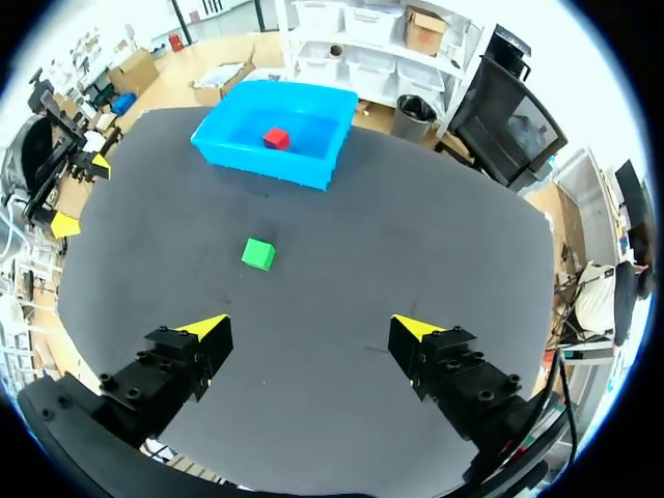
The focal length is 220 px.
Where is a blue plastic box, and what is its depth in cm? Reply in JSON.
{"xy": [314, 113], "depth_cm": 35.2}
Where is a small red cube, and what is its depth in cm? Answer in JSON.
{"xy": [275, 139], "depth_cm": 30.5}
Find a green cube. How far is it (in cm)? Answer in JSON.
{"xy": [259, 253], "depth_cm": 25.7}
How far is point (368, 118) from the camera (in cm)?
127.2
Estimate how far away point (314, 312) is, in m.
0.263
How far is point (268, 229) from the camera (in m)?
0.296
